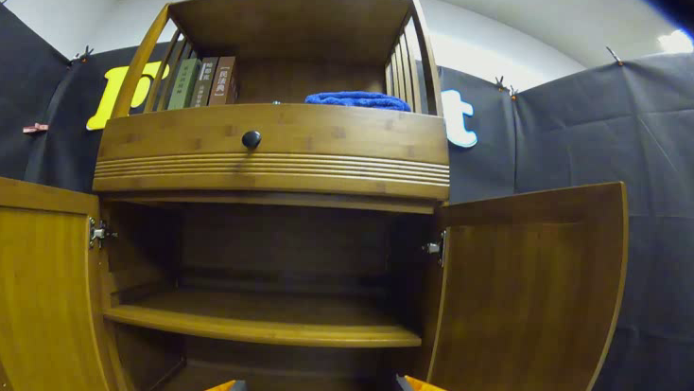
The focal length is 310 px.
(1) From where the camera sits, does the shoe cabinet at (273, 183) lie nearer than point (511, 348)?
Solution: no
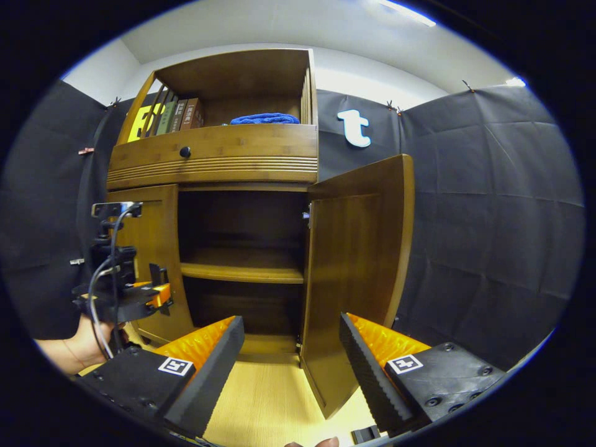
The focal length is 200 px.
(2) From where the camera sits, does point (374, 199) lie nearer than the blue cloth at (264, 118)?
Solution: yes
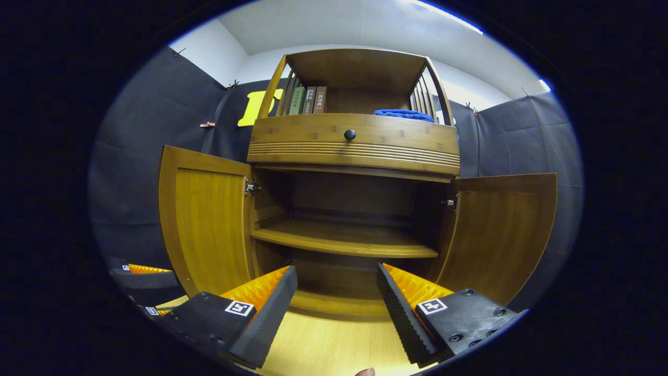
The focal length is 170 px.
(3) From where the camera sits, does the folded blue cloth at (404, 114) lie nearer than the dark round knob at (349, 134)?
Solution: no
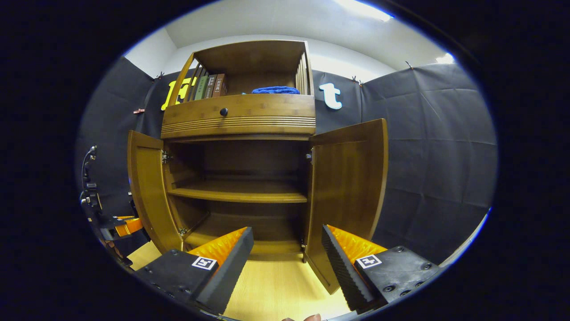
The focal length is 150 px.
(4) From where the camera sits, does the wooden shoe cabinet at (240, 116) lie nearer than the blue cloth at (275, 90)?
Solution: yes
